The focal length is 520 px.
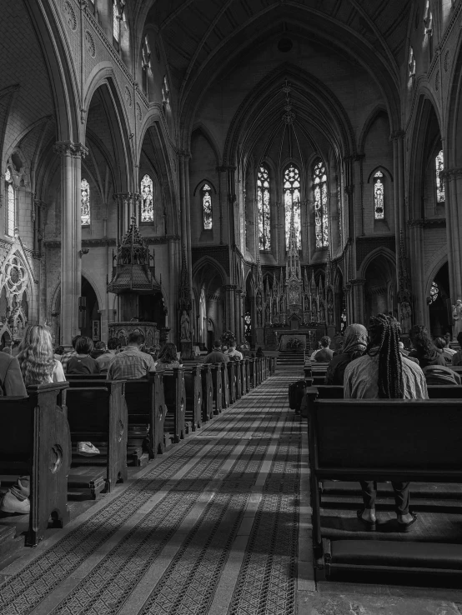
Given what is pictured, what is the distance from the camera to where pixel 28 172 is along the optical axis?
25.6 meters

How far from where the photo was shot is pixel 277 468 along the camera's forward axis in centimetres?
577

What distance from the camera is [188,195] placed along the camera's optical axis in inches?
1241

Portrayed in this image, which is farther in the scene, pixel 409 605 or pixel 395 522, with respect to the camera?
pixel 395 522

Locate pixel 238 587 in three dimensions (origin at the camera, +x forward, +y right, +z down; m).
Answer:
(2.92, 0.04, 1.56)

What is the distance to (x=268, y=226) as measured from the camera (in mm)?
41031

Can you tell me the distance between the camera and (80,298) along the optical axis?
51.9 ft

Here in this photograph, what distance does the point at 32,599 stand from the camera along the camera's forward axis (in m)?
2.80

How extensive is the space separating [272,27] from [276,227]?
577 inches

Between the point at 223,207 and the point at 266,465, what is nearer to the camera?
the point at 266,465

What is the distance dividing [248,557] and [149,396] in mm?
3028

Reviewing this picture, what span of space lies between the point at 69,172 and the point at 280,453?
12240 millimetres

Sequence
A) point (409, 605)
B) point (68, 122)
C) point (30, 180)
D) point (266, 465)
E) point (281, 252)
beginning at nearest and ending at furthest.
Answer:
point (409, 605), point (266, 465), point (68, 122), point (30, 180), point (281, 252)

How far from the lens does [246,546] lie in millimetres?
3498

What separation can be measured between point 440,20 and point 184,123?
15.5 meters

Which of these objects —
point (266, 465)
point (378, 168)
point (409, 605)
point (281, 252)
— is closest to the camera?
point (409, 605)

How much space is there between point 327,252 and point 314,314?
687 centimetres

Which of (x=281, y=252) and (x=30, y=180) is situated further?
(x=281, y=252)

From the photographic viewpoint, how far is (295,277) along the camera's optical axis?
114 ft

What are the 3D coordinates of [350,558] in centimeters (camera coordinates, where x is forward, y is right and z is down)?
(293, 67, 141)

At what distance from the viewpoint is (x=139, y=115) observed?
23141mm

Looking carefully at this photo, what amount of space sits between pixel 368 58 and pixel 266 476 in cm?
2929

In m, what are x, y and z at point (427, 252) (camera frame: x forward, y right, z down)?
(26.41, 9.88, -2.75)
